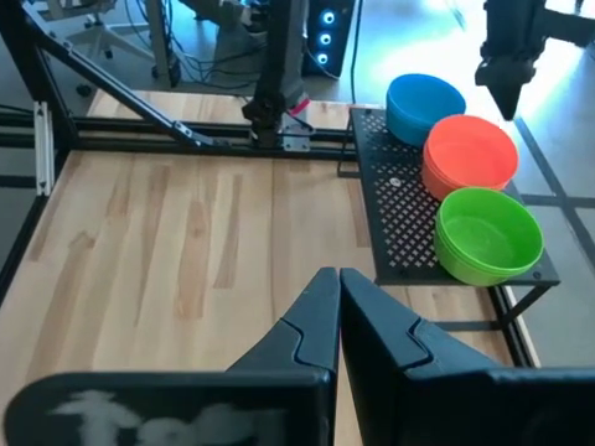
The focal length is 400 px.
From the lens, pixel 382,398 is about 7 centimetres away.
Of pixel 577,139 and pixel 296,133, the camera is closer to pixel 296,133.
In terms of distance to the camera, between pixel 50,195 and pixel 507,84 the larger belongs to pixel 50,195.
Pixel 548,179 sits 210 centimetres from the camera.
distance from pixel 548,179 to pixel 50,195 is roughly 226 centimetres
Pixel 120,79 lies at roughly 210 centimetres from the camera.
